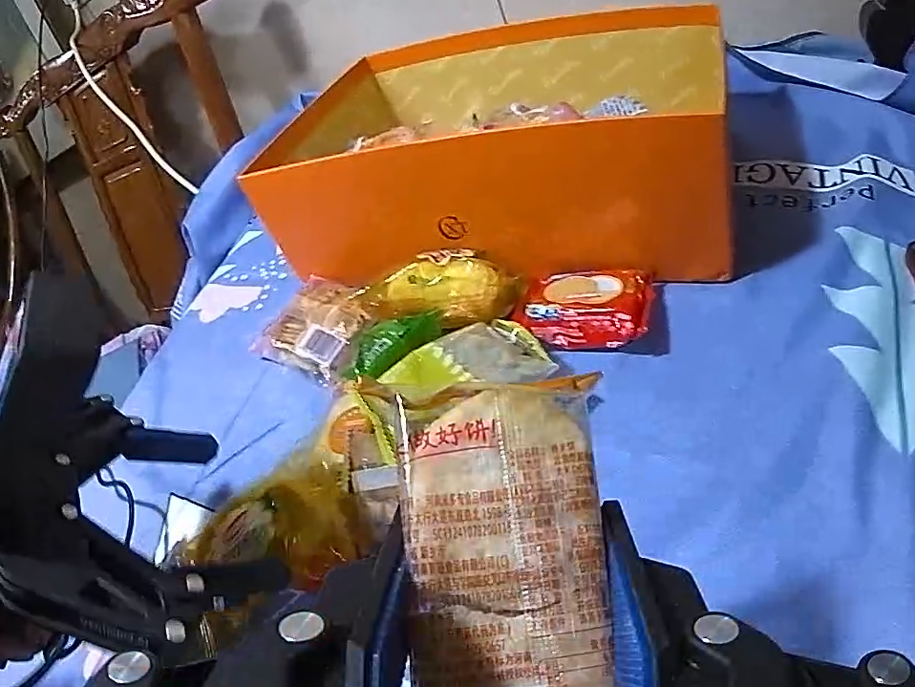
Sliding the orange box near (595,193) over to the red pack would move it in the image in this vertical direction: down.
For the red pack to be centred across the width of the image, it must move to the left.
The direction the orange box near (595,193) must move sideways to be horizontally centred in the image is left.
